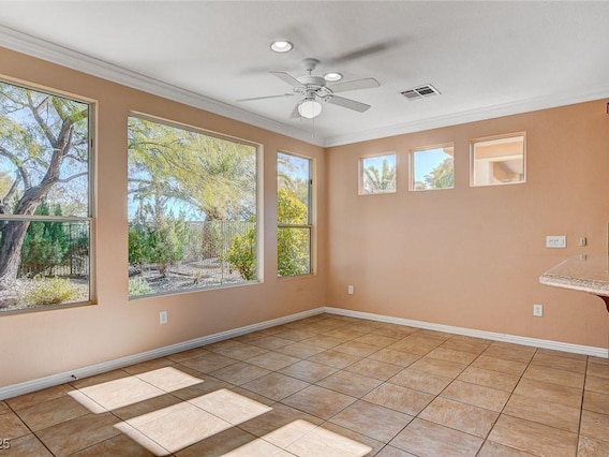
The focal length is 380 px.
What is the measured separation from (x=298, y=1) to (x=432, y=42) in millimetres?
1148

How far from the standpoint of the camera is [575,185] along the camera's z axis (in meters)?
4.04

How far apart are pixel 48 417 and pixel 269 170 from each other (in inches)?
137

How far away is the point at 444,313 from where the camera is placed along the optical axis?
4.88m

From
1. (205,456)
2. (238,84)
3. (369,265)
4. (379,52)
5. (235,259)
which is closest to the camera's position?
(205,456)

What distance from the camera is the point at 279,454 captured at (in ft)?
7.06

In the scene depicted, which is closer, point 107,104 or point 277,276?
point 107,104

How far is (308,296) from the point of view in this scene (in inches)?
223

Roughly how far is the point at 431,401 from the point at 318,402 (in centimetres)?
84

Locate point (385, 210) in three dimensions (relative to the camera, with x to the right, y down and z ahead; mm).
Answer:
(1140, -250, 5387)

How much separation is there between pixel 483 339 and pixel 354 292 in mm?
1824

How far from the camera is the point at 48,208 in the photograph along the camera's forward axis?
3.03 meters

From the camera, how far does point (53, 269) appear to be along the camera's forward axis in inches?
120

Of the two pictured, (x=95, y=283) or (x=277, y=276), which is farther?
(x=277, y=276)

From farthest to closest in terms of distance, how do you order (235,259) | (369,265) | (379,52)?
1. (369,265)
2. (235,259)
3. (379,52)

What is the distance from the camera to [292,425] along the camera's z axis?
2.48 meters

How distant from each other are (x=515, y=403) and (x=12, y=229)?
4.01m

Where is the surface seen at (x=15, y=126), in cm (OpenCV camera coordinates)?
(-224, -79, 286)

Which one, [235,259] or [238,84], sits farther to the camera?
[235,259]

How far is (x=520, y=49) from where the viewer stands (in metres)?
3.07

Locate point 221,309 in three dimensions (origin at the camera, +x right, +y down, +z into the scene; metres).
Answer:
(-0.96, 0.94, 4.34)

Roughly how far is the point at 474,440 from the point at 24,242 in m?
3.48

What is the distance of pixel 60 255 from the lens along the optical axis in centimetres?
310
